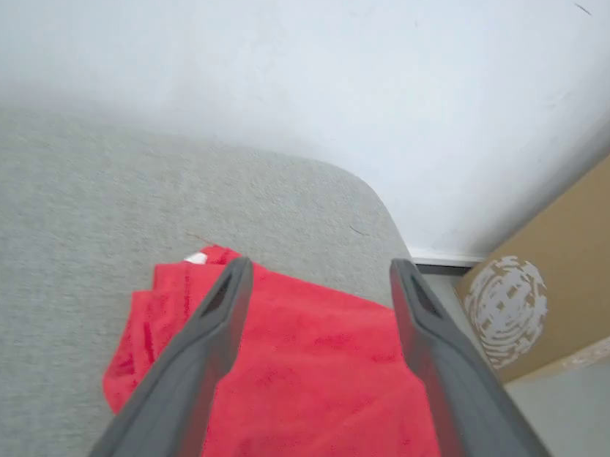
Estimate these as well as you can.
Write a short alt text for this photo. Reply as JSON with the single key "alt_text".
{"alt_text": "Two dark gripper fingers above a red cloth on a grey surface, with a white wall behind"}
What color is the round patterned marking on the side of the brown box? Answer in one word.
White
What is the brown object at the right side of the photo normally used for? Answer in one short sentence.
It is a box used for storing or shipping things.
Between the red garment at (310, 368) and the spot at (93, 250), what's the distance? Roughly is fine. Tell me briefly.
Estimated: 153 millimetres.
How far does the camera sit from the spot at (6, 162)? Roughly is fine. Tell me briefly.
Looks like 259 millimetres.
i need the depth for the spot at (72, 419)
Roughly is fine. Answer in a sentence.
The depth is 171 millimetres.
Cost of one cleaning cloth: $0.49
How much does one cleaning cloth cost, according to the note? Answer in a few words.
$0.49 per cloth
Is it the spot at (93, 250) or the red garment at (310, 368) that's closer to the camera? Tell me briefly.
the red garment at (310, 368)
